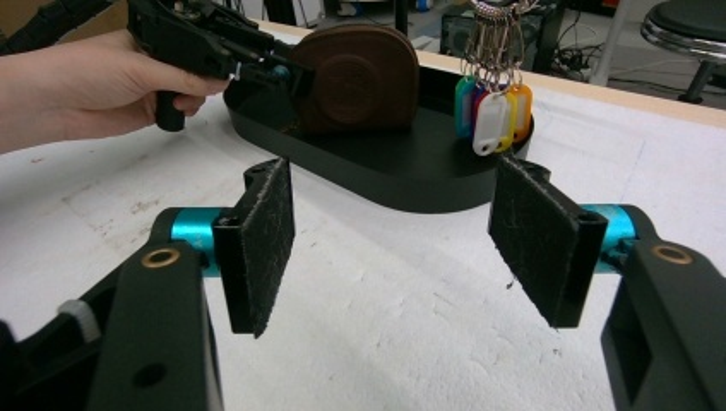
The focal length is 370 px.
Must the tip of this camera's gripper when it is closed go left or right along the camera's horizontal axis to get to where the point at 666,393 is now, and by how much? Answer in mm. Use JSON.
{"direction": "right", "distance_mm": 35}

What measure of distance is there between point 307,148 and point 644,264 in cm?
24.1

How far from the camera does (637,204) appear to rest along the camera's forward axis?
0.793 ft

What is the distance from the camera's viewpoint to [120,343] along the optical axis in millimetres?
52

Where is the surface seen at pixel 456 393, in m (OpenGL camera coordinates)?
(0.042, -0.085, -0.167)

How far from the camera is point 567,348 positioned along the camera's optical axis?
0.582 feet

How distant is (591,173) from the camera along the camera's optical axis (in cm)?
26.8

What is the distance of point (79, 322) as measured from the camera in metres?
0.069

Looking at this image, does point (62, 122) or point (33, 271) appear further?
point (62, 122)

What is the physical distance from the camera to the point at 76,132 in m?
0.292

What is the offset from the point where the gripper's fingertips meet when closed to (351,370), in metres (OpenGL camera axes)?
(-0.014, -0.073, -0.067)

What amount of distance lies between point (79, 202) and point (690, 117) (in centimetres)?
52.9

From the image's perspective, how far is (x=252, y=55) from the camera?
0.278m

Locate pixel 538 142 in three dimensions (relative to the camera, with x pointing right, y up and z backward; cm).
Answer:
(14.3, 5.0, -30.1)

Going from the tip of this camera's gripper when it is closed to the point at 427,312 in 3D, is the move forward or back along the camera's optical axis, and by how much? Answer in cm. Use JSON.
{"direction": "forward", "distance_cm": 8.6}

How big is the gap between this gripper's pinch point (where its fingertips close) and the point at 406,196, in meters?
0.137

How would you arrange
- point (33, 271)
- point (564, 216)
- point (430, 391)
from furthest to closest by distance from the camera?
point (33, 271), point (430, 391), point (564, 216)

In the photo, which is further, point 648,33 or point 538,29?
point 538,29

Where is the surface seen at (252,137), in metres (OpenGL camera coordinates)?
(-0.098, 0.060, -0.331)

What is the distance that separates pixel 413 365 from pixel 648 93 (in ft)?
6.173

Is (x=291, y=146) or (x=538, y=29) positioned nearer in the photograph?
(x=291, y=146)

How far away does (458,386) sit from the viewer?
169 mm

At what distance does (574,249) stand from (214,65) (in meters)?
0.269

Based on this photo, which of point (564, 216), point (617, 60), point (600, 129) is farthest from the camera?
point (617, 60)

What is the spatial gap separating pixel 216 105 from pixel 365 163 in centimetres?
20.8

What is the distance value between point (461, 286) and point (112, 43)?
29.7cm

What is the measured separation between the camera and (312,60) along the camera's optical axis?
0.962 ft
